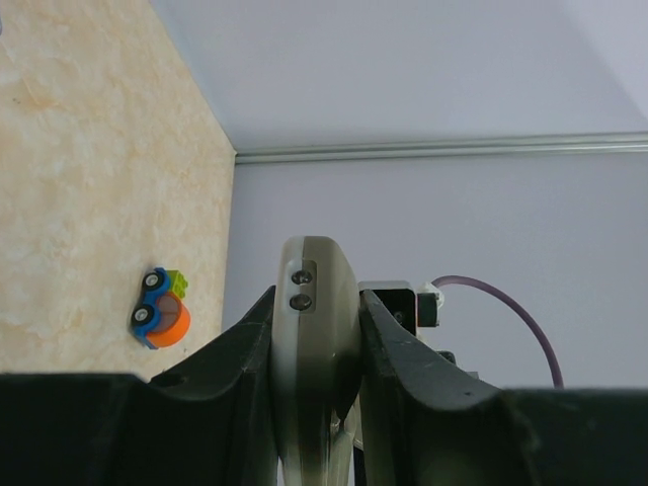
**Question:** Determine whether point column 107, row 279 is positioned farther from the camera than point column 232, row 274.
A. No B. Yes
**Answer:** A. No

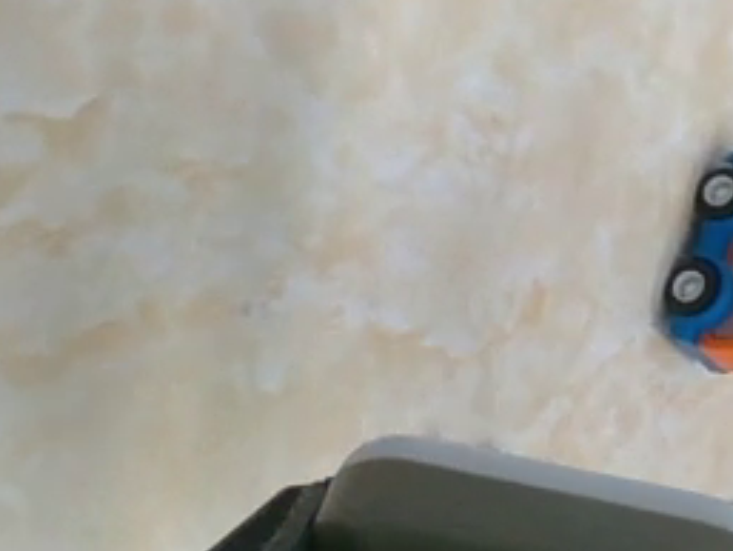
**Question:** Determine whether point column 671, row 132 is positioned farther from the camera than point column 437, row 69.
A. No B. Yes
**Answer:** B. Yes

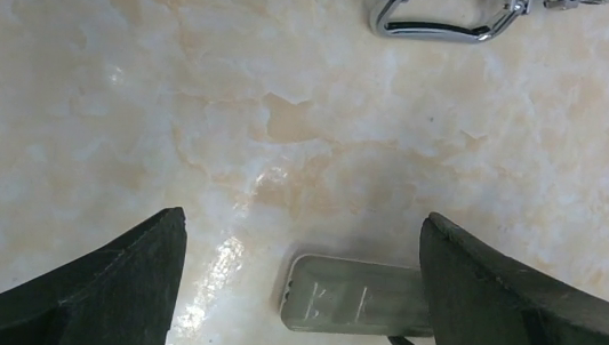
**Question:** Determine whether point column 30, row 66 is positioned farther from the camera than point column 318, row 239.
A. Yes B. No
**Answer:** B. No

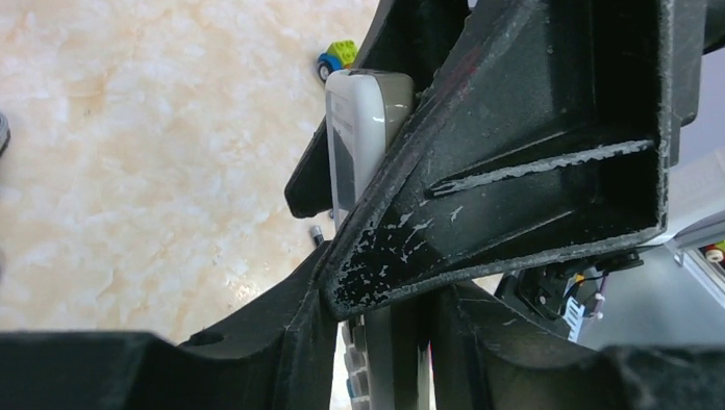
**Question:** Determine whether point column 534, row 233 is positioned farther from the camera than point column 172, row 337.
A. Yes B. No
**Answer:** B. No

